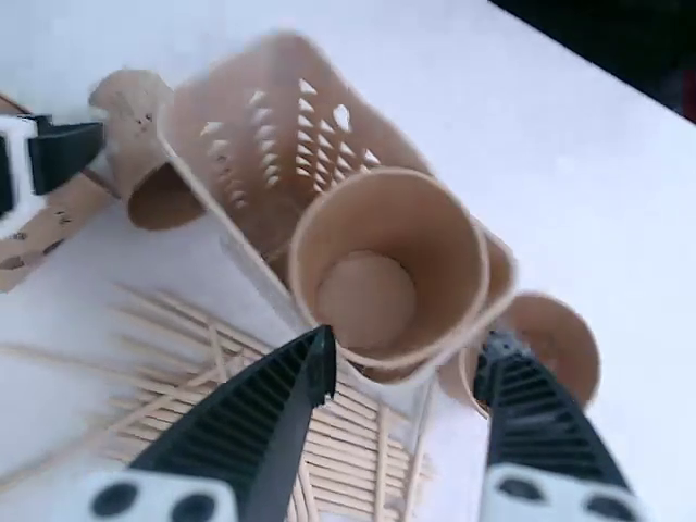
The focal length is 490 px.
(1) What's the spatial distance between the tan perforated basket at 245,136 and pixel 508,443? Reply in plain English.
Solution: About 20.7 cm apart.
(2) What's the spatial distance between pixel 175,315 and pixel 211,115? Reply in plain English.
Solution: About 15.2 cm apart.
(3) What's the spatial distance between pixel 275,45 and pixel 610,101? Reply in plain English.
Solution: About 30.4 cm apart.
(4) What's the spatial distance between pixel 520,227 and pixel 349,45? Reply in plain English.
Solution: About 19.0 cm apart.
